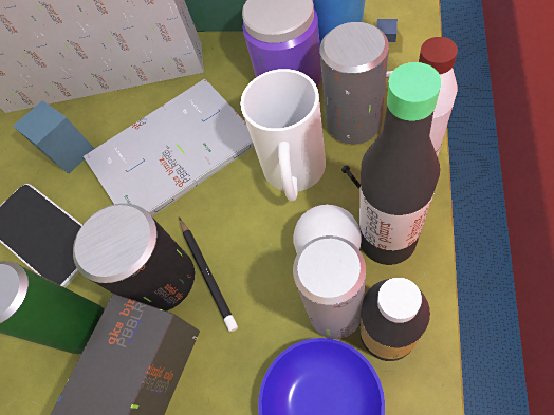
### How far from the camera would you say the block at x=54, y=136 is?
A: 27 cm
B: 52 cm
B: 52 cm

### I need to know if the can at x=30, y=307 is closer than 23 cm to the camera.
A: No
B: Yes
A: No

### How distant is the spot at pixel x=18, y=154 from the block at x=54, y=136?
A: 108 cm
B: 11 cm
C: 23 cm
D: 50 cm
B: 11 cm

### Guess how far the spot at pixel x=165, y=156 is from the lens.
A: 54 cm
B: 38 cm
A: 54 cm

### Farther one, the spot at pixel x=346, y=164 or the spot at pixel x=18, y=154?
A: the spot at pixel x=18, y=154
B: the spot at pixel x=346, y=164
A: the spot at pixel x=18, y=154

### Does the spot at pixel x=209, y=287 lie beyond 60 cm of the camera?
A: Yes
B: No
B: No

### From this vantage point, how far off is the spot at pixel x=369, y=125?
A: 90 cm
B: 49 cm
B: 49 cm

